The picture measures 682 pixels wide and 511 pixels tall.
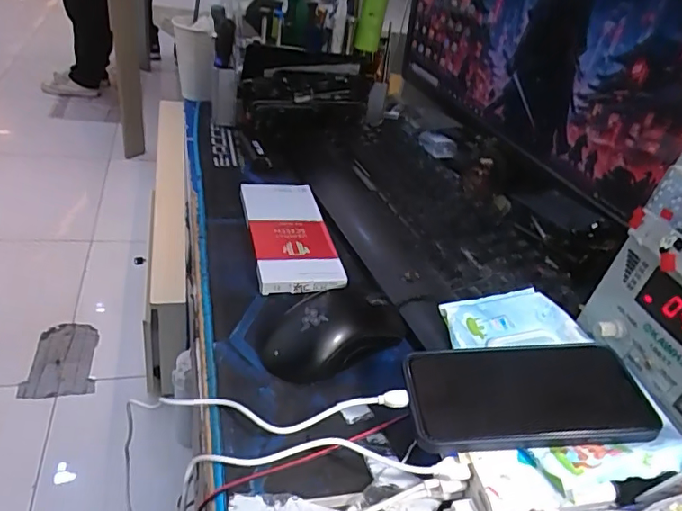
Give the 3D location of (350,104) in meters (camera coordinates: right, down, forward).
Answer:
(0.014, -0.222, 0.775)

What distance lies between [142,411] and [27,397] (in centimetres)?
32.6

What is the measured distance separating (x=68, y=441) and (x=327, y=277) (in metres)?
1.112

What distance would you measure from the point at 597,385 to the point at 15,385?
4.629ft

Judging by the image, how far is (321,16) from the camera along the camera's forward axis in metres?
0.819

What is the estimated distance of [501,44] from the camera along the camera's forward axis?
691 mm

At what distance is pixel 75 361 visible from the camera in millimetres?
1407

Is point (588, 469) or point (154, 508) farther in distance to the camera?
point (154, 508)

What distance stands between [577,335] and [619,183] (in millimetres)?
205

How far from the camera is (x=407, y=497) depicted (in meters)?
0.330

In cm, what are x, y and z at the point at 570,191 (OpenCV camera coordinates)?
(25.4, -7.1, 58.3)

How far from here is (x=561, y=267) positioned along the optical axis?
1.777 ft

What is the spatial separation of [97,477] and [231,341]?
106.8 centimetres

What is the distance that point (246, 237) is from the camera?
55.7cm

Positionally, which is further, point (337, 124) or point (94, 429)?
point (94, 429)

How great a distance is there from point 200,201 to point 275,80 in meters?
0.221

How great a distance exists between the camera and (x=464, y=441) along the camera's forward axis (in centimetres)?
33.2

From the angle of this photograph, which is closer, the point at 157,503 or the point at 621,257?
the point at 621,257

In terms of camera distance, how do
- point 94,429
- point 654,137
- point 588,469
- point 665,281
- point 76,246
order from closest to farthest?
1. point 588,469
2. point 665,281
3. point 654,137
4. point 94,429
5. point 76,246

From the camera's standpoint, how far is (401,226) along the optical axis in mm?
578

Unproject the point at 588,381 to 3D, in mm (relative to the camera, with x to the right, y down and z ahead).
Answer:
(173, 88, 369)

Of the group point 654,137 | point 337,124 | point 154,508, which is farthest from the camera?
point 154,508

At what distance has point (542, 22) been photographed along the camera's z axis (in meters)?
0.618
